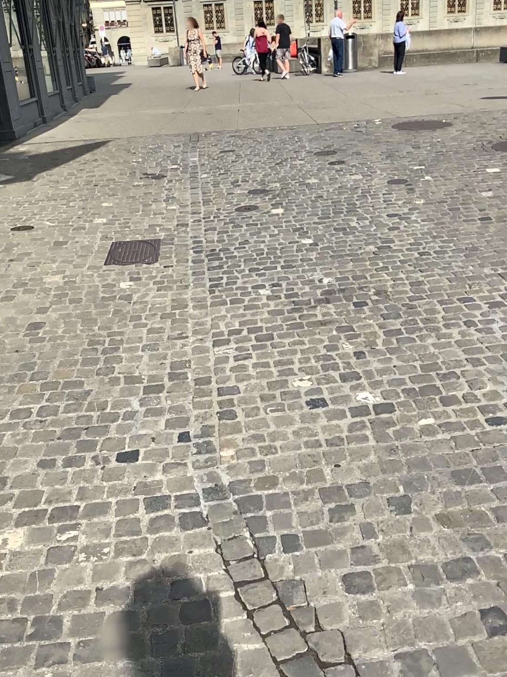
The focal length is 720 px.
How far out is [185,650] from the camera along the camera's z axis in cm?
191

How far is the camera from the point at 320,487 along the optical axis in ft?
8.34

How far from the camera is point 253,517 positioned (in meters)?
2.43

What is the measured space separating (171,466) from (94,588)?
660 millimetres

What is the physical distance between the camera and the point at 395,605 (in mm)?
2014

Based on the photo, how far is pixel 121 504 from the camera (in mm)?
2530

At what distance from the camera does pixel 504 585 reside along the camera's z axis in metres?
2.04

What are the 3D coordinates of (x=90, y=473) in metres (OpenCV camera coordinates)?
(-0.61, 0.51, 2.71)

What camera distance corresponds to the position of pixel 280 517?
7.94ft

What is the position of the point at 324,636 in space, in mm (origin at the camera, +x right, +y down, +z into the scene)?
(192, 809, 1936)

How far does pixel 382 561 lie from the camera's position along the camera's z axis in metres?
2.18

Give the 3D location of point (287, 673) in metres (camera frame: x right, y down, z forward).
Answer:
(0.09, 0.86, 1.83)

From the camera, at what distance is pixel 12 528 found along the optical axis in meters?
2.43
